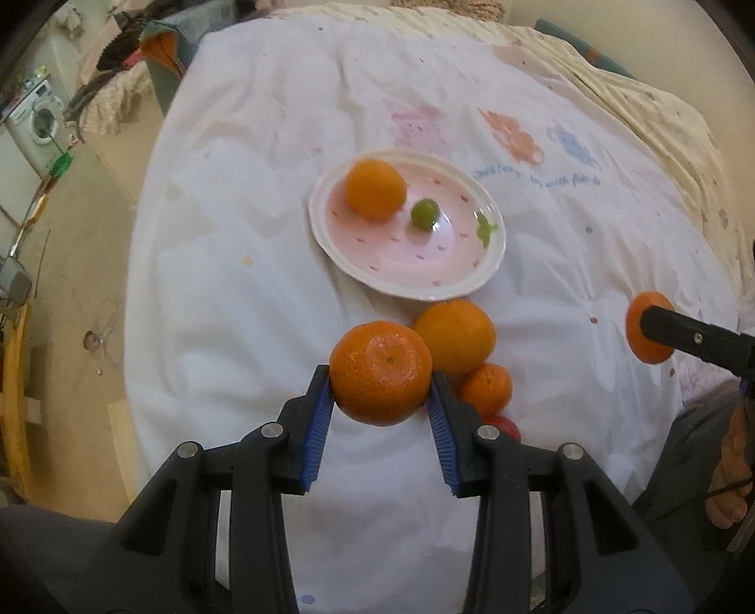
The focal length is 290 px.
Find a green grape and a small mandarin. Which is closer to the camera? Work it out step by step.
Green grape: pixel (424, 214), depth ≈ 27.8 cm
Small mandarin: pixel (488, 388), depth ≈ 20.1 cm
Depths: 20.1 < 27.8
Closer to the camera: small mandarin
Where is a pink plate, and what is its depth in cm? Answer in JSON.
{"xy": [476, 284], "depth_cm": 24.5}
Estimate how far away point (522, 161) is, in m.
0.369
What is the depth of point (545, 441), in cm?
19.7
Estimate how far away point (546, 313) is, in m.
0.255
